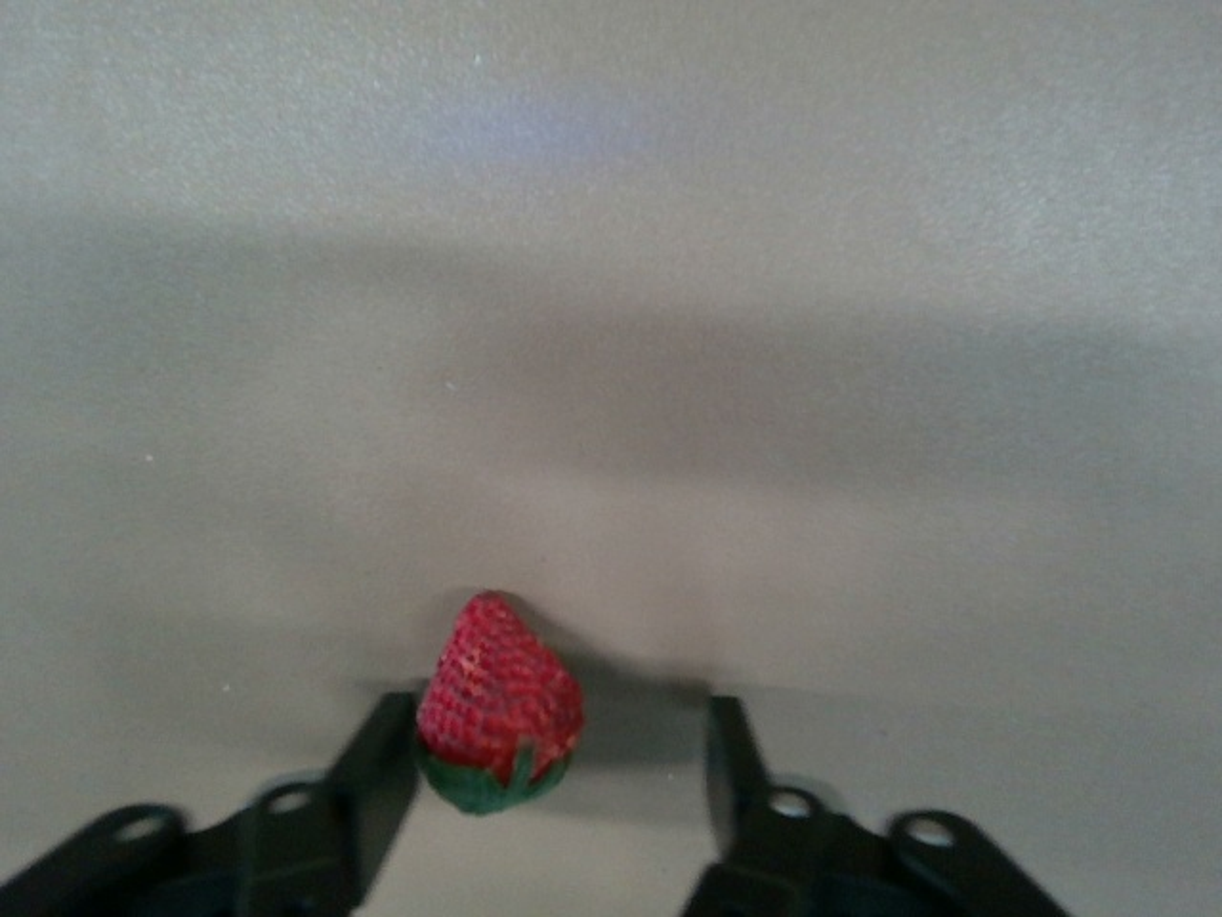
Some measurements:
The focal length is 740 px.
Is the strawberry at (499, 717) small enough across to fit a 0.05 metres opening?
yes

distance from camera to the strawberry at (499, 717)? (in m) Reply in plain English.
Roughly 0.130 metres from the viewpoint.

